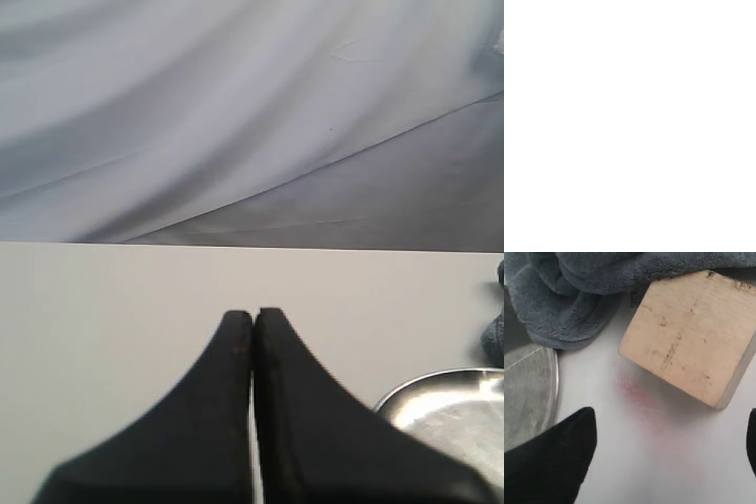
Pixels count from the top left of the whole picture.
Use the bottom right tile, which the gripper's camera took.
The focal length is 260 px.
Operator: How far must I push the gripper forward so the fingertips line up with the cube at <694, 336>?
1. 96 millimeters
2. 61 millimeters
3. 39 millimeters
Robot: 2
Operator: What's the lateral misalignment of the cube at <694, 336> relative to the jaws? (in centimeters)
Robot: right 1.6 centimeters
